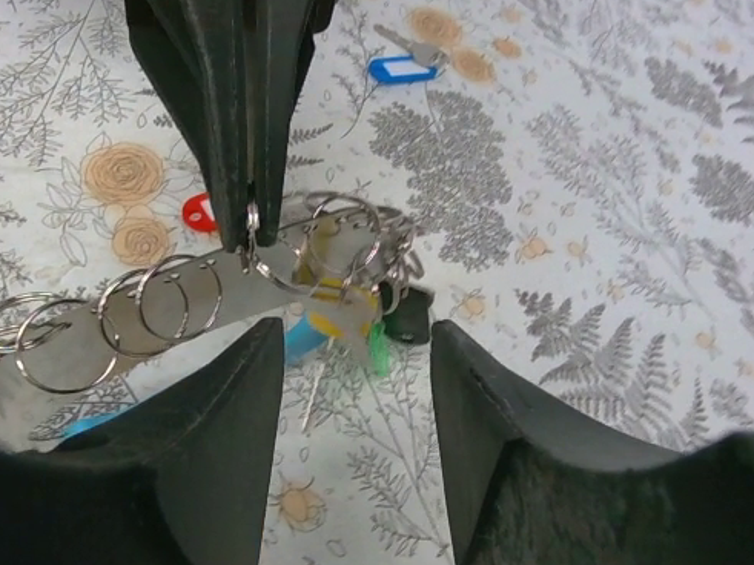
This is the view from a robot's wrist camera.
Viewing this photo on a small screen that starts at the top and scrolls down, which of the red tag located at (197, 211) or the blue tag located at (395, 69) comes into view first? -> the blue tag
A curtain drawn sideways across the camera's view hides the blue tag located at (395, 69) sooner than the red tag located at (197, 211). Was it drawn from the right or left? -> right
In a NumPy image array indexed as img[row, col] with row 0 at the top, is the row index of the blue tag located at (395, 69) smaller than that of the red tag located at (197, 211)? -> yes
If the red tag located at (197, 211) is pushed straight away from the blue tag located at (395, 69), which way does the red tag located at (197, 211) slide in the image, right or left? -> left
